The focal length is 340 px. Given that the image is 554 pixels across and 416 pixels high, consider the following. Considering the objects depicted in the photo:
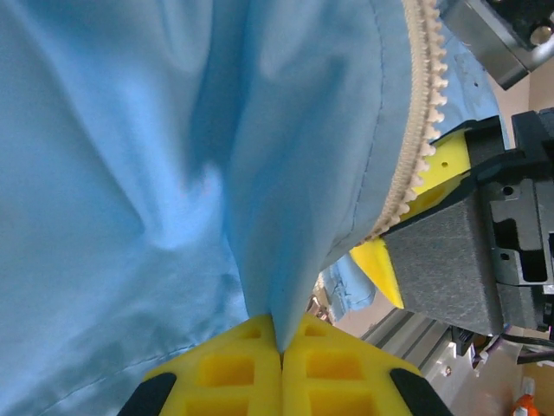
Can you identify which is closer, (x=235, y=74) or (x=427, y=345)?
(x=235, y=74)

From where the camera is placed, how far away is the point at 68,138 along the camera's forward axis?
0.097 m

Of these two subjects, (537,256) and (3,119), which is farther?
(537,256)

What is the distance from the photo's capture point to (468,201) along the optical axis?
112 mm

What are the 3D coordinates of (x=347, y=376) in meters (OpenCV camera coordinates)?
(0.015, 0.036, 0.073)

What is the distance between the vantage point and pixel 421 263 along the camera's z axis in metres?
0.128

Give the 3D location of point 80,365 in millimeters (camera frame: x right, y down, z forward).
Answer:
(-61, 48, 103)

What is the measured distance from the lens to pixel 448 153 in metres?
0.183

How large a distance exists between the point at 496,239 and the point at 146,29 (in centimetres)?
13.3

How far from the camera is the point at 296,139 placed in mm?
105

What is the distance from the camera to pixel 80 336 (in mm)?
103

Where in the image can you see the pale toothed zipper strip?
[417,121]

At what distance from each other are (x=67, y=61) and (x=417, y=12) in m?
0.100

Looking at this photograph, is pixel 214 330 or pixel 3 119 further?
pixel 214 330

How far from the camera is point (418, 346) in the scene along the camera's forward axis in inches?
11.21

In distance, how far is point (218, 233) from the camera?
0.132 metres

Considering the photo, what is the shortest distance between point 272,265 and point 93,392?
0.226ft
